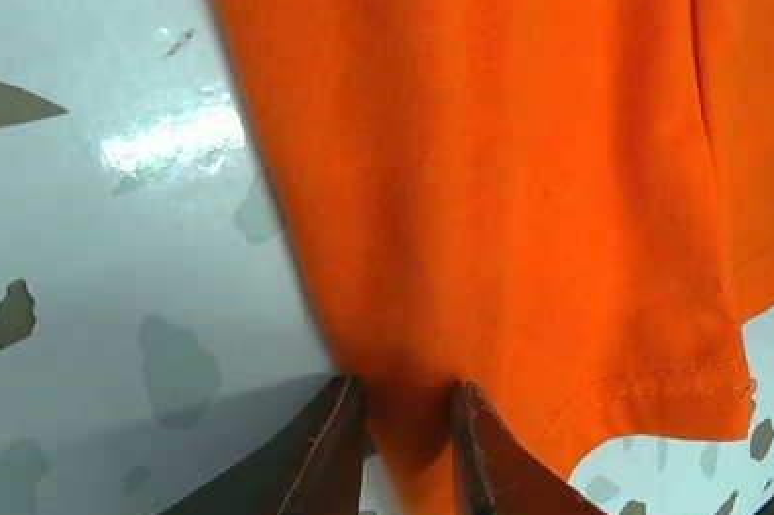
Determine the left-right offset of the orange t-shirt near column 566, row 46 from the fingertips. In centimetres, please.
Roughly 3.2 centimetres right for the orange t-shirt near column 566, row 46.

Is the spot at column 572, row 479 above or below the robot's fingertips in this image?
The spot at column 572, row 479 appears below the robot's fingertips in the image.

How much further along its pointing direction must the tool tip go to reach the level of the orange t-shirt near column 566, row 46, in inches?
About 2.1 inches.

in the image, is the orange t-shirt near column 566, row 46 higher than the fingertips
Yes.

